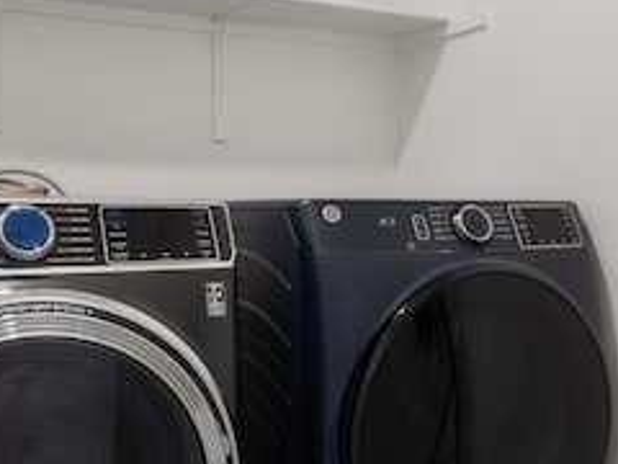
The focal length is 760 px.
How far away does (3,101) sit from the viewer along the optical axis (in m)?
1.95

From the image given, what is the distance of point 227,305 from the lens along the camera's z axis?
4.38 ft

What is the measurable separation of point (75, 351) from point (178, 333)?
0.17m

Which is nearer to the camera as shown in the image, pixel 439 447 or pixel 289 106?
pixel 439 447

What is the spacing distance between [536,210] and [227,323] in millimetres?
743

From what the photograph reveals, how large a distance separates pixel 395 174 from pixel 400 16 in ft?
1.81

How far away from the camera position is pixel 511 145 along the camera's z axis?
195 centimetres

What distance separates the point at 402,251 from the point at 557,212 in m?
0.45

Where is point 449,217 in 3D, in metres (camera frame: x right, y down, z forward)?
(0.28, -0.03, 1.54)

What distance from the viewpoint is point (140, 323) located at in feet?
4.06

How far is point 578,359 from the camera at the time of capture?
1.58 m

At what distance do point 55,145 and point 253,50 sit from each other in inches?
25.1

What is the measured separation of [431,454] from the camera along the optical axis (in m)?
1.49

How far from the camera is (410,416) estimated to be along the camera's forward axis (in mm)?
1464

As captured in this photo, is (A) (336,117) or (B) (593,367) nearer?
(B) (593,367)

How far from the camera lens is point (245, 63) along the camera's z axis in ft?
7.31

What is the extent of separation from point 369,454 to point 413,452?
0.10 m

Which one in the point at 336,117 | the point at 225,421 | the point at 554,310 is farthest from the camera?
the point at 336,117

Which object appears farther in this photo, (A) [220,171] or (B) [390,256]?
(A) [220,171]

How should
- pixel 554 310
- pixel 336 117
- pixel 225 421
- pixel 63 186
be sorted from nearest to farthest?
pixel 225 421 → pixel 554 310 → pixel 63 186 → pixel 336 117

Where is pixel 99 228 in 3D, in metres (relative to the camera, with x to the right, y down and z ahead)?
(-0.35, -0.01, 1.27)

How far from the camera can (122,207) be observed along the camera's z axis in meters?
1.30

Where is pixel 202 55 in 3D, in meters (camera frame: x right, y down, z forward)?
(-0.31, -0.52, 2.17)
